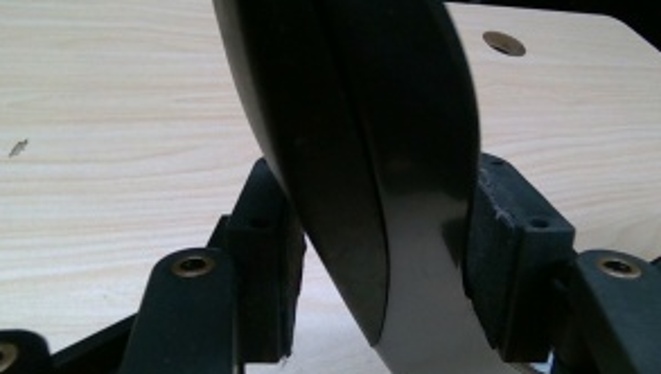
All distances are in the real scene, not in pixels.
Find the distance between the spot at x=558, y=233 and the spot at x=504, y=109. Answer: 385 millimeters
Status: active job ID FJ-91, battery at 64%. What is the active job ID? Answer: The active job ID is FJ-91.
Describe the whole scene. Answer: Two dark gripper fingers reach in from the bottom of the view, with a dark, glossy, curved object between them. Behind them is a pale surface with a wood-grain pattern, with a small round brownish spot near the top right and a small dark mark on the left.
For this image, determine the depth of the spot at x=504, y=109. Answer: 433 millimeters
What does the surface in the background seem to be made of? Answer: It looks like pale wood or a wood-grain laminate.
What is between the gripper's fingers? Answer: A dark, smooth, curved object
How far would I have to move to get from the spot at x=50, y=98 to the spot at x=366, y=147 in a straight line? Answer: 320 millimeters
